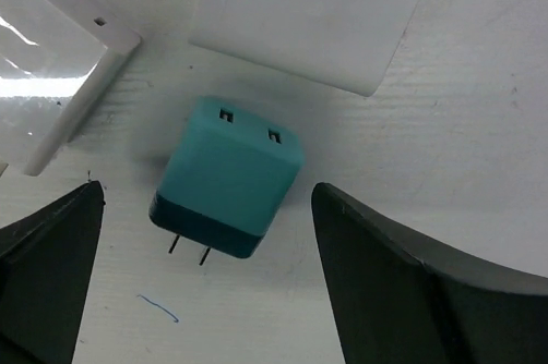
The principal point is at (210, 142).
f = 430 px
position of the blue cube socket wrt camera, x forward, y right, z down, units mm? (136, 8, 7)
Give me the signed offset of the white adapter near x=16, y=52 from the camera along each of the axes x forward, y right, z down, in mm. (124, -56, -26)
